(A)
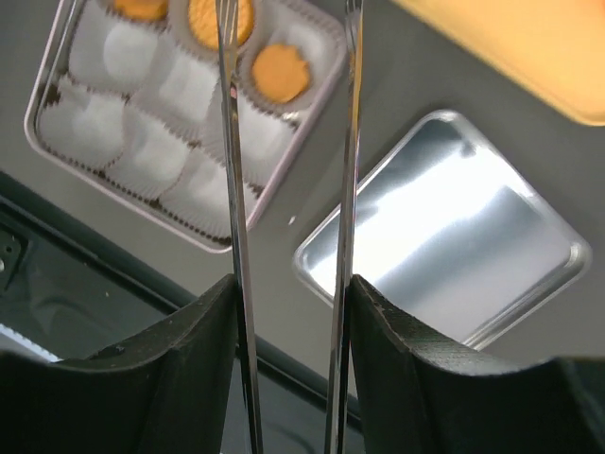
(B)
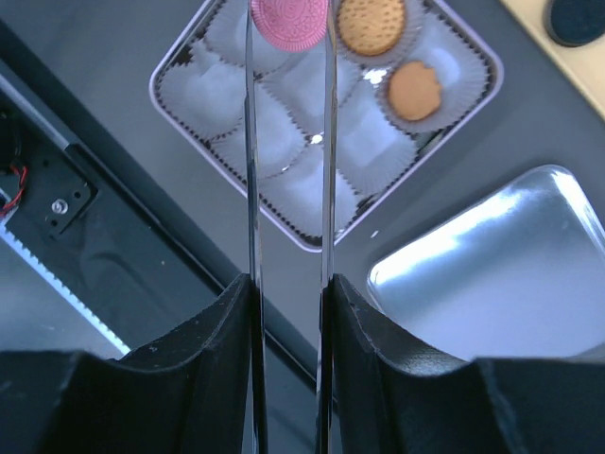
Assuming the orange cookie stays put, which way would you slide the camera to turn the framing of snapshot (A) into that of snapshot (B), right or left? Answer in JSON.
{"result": "left"}

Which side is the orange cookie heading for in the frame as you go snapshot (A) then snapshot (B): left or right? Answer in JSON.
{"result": "right"}

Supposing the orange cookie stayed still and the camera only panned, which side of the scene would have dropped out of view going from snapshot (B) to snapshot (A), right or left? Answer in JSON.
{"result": "left"}

